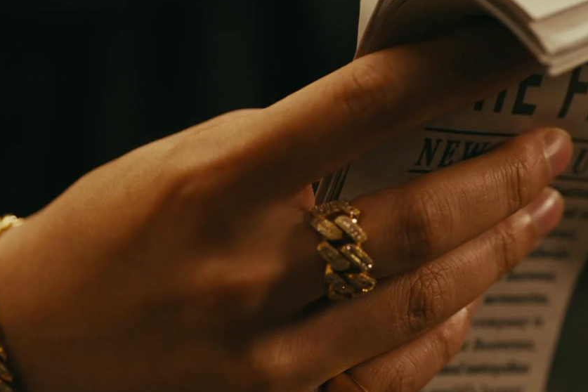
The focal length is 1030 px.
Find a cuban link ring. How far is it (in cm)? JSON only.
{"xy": [342, 249], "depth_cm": 21.5}
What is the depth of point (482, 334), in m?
0.279
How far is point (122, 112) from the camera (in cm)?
34.6
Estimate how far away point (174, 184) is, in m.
0.216
